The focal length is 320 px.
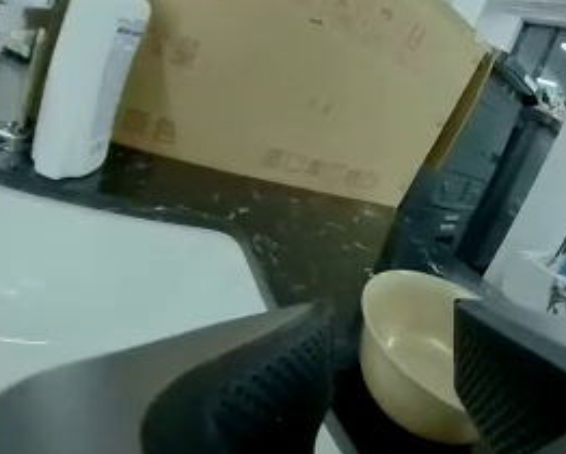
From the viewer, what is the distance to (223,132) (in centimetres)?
39.8

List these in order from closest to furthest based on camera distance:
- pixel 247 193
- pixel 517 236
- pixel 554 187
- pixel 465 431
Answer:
pixel 465 431 → pixel 247 193 → pixel 554 187 → pixel 517 236

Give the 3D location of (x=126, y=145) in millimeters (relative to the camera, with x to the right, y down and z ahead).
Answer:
(-175, -81, 359)

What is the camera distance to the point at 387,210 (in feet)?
1.614

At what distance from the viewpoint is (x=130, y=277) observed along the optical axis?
8.63 inches

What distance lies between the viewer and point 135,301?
202 millimetres

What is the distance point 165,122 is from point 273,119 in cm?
12.8

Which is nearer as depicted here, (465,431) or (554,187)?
(465,431)

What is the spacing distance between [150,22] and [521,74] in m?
1.071

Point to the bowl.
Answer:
[413, 353]

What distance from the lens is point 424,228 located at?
1.069 m

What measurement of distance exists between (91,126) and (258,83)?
19.4 cm

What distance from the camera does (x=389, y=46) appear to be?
37.5 cm

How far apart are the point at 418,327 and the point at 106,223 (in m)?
0.236

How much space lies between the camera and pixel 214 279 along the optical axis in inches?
9.75

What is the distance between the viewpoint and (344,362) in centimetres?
20.0

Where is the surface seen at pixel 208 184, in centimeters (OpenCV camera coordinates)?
(-7.8, -4.2, 35.2)

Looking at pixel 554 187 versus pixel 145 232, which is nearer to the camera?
pixel 145 232
